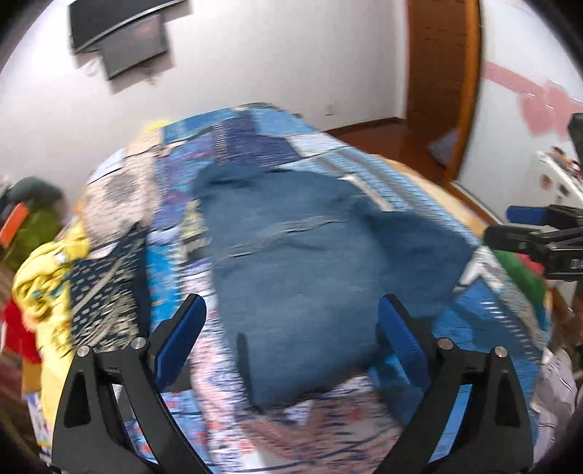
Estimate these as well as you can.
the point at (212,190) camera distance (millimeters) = 268
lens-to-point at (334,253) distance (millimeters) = 199
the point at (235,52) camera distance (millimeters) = 988
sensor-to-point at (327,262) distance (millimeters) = 193
